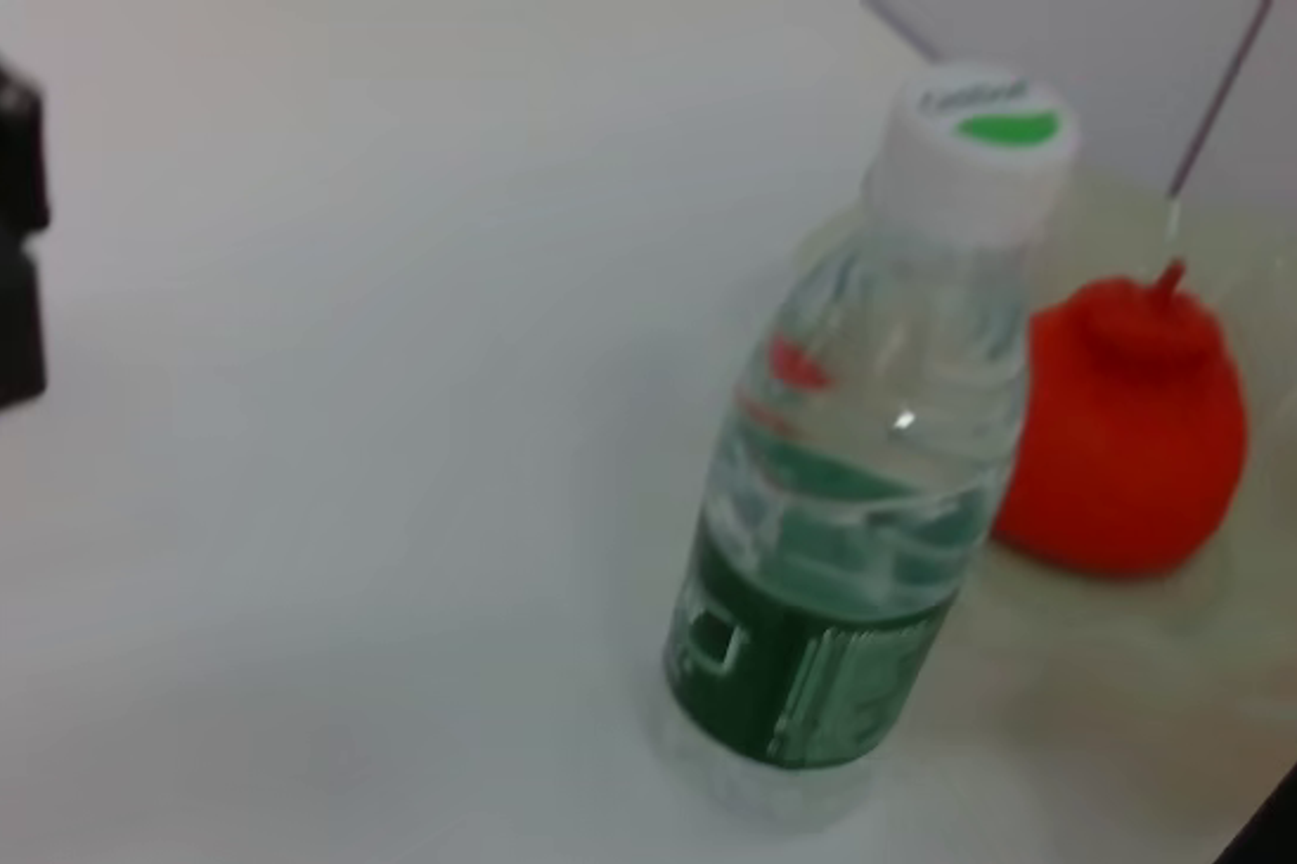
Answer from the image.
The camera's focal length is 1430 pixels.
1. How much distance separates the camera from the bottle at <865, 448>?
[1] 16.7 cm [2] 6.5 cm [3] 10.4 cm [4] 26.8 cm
4
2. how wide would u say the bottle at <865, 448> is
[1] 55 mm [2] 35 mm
1
